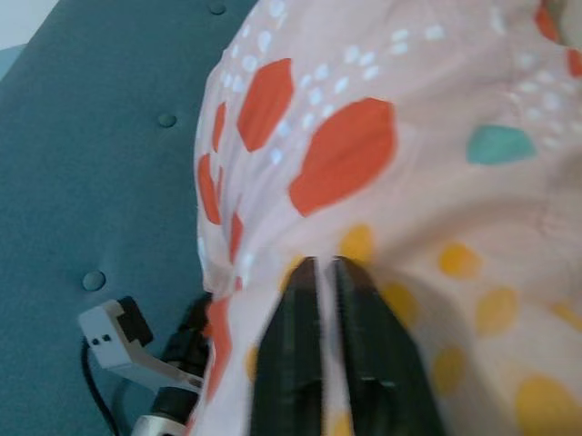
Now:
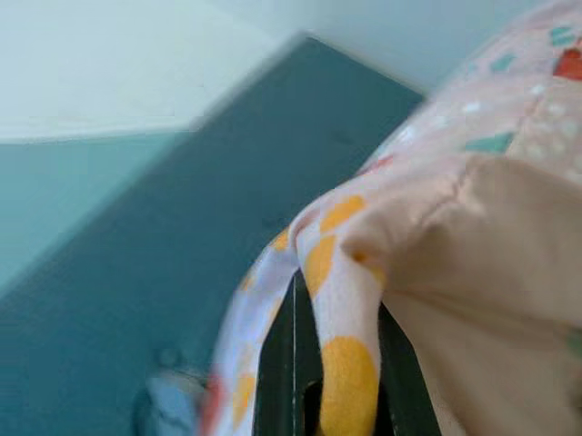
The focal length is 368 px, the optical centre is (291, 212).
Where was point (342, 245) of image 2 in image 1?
moved
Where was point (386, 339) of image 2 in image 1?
on the gripper
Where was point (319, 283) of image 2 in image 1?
moved
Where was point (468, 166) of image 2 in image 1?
moved
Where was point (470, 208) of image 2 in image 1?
moved
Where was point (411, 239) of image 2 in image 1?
moved
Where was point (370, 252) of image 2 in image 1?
moved
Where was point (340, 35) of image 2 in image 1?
out of view
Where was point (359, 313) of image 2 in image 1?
moved
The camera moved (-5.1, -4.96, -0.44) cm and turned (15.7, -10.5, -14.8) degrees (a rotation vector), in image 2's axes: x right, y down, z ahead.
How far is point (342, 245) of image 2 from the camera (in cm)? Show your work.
Same point in image 1: it moved, so can't triangulate
Estimated depth ≈ 7.4 cm
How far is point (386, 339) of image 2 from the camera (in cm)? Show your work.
Same point in image 1: it moves with the camera, so can't triangulate
Estimated depth ≈ 6.8 cm
